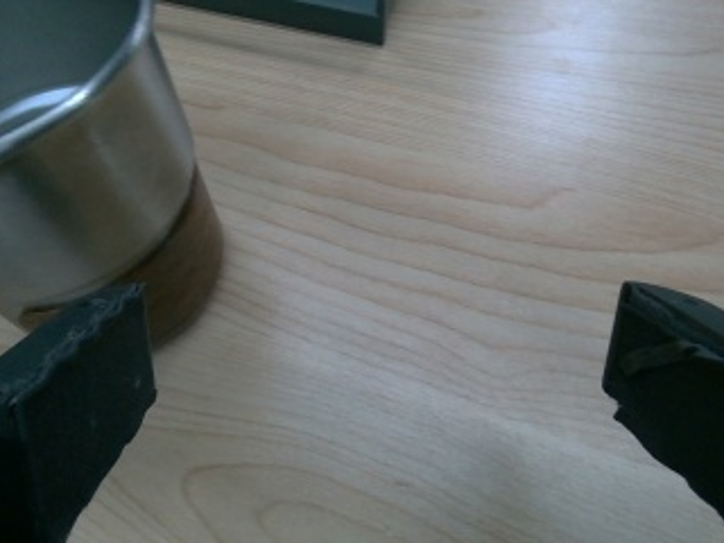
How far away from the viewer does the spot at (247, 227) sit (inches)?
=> around 6.6 inches
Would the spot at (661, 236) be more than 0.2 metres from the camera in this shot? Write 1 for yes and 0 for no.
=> 0
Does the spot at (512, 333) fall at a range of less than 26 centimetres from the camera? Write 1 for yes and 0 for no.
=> 1
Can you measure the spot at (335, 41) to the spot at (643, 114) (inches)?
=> around 5.1 inches
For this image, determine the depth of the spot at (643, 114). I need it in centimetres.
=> around 19.2 centimetres
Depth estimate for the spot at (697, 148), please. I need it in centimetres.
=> around 18.3 centimetres
